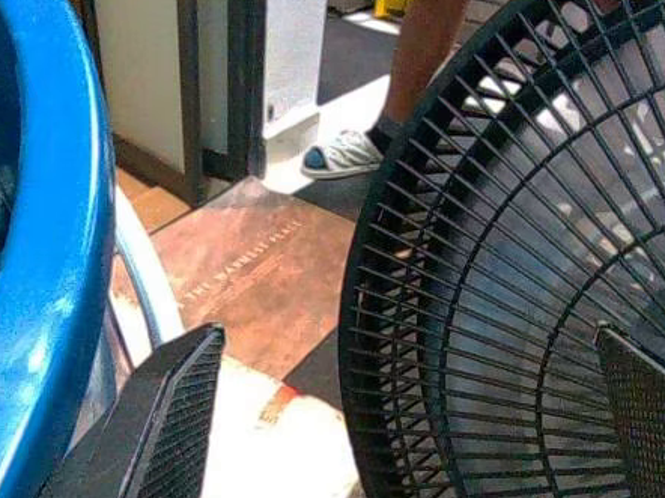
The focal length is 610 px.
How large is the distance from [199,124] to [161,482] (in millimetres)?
1048

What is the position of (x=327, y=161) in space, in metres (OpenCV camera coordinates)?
(-0.011, -0.178, 1.254)

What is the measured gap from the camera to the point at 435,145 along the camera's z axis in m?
0.230

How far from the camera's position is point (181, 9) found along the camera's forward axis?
0.981 m

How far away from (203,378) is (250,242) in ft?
3.136

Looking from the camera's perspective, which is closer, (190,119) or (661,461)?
(661,461)

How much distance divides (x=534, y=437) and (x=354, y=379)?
78mm

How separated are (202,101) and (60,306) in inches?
41.23

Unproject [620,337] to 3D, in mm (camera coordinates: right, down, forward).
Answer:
(49, 15, 104)

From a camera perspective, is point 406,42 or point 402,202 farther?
point 406,42

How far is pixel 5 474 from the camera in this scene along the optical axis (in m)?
0.073

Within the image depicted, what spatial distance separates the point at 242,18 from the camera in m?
1.043

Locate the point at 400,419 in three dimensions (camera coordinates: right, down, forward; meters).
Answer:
(0.030, 0.074, 0.266)

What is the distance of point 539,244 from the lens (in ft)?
0.729

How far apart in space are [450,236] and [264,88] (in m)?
0.958

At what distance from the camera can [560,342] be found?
22.8 centimetres

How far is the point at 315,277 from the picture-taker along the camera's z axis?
0.996 m

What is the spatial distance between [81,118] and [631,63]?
0.524 feet

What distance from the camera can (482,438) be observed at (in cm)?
24.7

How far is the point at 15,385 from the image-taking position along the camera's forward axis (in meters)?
0.081

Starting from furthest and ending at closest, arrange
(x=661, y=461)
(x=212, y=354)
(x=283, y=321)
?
(x=283, y=321) > (x=212, y=354) > (x=661, y=461)

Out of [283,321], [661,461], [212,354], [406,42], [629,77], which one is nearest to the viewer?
[661,461]

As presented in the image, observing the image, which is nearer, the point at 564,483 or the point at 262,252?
the point at 564,483
